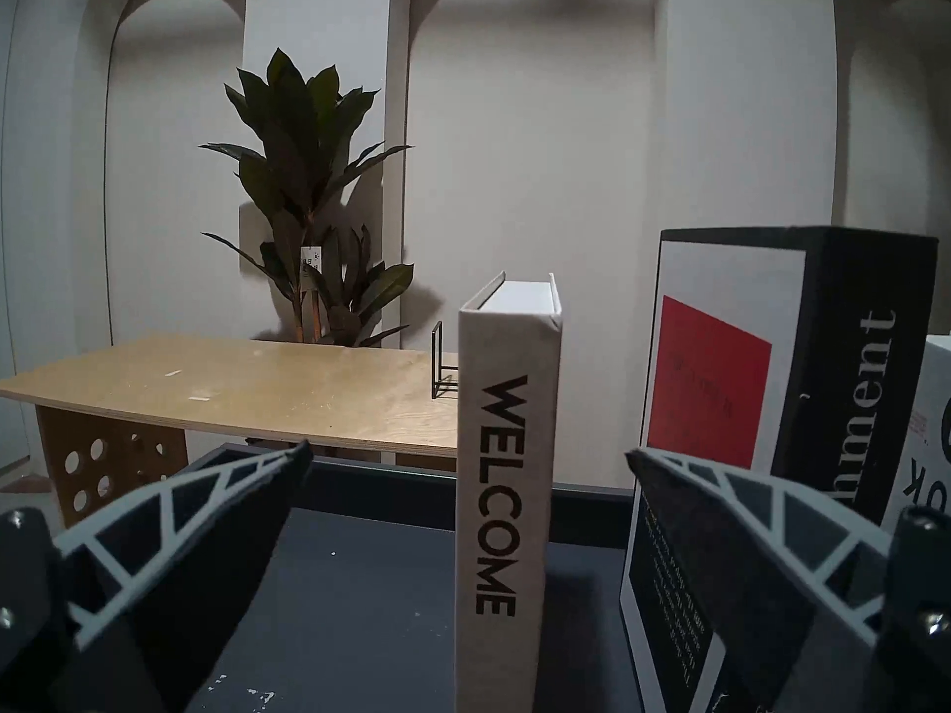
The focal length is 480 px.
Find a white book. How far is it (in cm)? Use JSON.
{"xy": [511, 325], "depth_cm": 13.8}
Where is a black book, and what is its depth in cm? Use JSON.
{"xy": [787, 345], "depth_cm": 14.2}
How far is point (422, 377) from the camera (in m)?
1.13
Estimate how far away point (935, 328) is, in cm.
146.1
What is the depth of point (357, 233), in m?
1.46
